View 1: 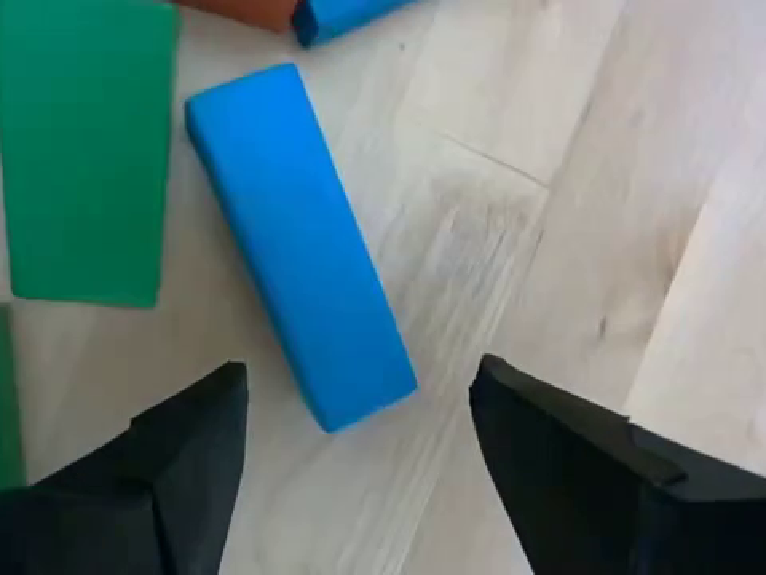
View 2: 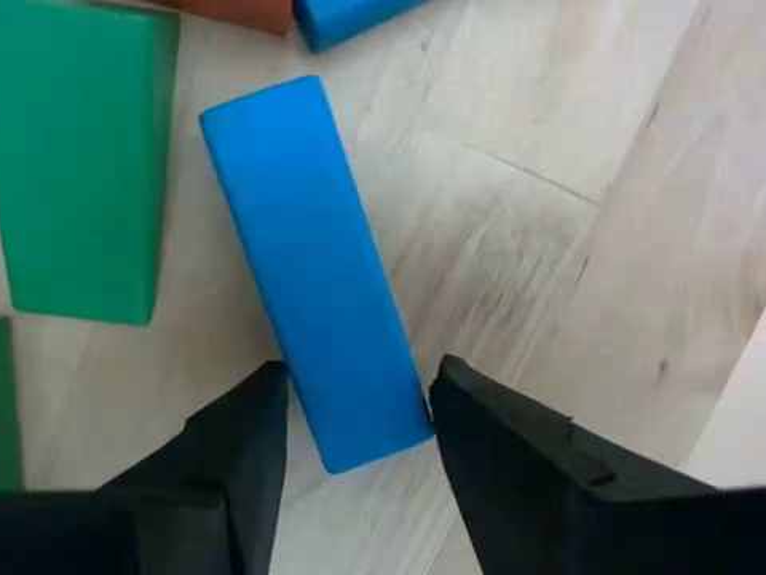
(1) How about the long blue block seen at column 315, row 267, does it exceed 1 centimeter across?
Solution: Yes
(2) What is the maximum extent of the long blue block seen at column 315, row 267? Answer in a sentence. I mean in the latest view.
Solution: I'd guess 7.4 centimeters.
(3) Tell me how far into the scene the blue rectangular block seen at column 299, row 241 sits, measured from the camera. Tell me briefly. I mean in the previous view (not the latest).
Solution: 10.7 centimeters or so.
